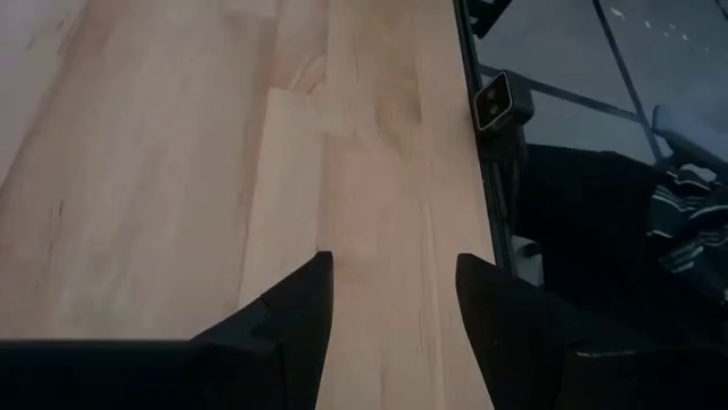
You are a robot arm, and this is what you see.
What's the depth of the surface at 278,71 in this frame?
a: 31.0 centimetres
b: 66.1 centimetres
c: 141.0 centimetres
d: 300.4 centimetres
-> a: 31.0 centimetres
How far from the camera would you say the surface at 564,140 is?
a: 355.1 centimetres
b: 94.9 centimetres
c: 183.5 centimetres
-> c: 183.5 centimetres
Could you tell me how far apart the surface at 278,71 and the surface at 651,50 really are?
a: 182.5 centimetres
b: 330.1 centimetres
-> b: 330.1 centimetres
